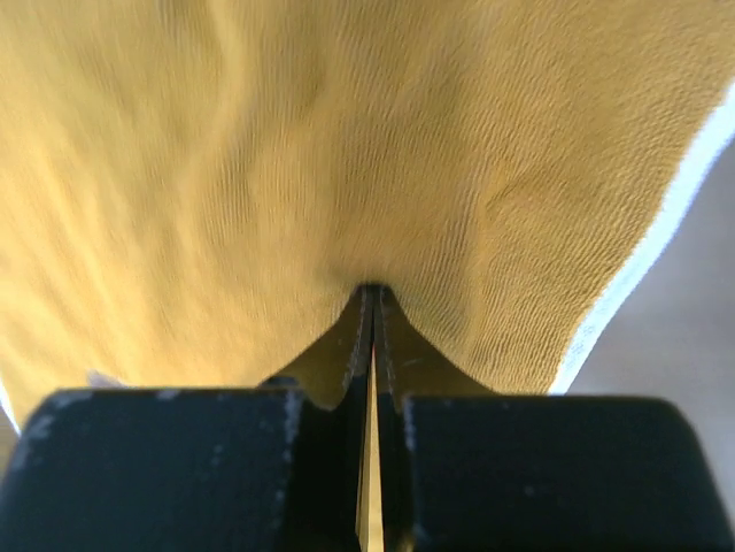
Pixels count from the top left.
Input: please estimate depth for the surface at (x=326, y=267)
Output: 0.164 meters
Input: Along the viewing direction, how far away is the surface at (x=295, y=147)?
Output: 0.149 meters
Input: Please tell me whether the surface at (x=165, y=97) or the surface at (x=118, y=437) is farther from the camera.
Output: the surface at (x=165, y=97)
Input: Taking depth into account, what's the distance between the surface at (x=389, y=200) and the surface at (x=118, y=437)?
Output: 0.124 meters
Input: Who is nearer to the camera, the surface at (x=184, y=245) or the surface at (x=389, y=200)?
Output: the surface at (x=389, y=200)
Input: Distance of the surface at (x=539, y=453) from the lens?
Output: 0.033 meters
